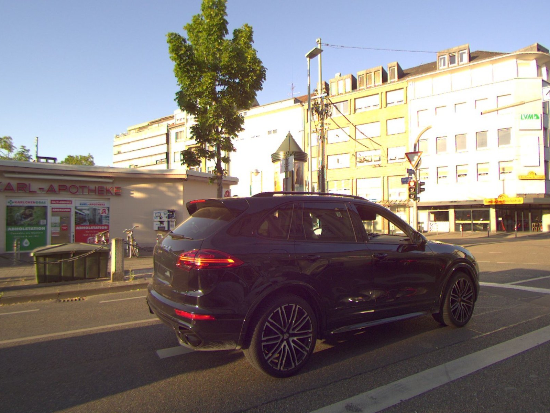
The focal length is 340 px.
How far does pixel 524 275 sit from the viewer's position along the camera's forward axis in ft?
27.1

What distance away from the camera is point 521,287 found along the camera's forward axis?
23.0ft

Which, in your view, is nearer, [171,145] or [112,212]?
[112,212]

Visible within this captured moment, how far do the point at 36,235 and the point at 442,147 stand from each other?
41.6 metres

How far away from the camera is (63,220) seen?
16.3 meters

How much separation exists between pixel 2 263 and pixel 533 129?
40684 mm

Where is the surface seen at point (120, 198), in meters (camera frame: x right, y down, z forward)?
(-8.06, -0.38, 17.50)

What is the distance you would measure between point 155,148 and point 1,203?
48527 mm

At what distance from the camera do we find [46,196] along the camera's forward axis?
629 inches

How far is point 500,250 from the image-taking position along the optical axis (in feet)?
47.8

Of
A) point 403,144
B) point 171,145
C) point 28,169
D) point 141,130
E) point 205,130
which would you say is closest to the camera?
point 205,130

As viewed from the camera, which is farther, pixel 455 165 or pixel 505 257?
pixel 455 165

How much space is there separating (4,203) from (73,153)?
242ft

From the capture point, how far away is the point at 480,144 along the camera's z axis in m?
39.8

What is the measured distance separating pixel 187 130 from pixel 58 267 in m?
4.88

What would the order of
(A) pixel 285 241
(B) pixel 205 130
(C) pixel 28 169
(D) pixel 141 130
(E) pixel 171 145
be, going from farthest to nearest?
1. (D) pixel 141 130
2. (E) pixel 171 145
3. (C) pixel 28 169
4. (B) pixel 205 130
5. (A) pixel 285 241

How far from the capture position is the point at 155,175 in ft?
58.4

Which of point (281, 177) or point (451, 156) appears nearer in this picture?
point (281, 177)

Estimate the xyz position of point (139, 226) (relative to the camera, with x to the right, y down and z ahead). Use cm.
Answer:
(-717, 101, 1777)

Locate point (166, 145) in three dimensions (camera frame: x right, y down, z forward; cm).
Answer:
(-1941, -1049, 6046)

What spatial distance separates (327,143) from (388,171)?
852 centimetres

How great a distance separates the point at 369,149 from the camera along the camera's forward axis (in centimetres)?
4045

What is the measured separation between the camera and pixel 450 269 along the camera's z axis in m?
4.67
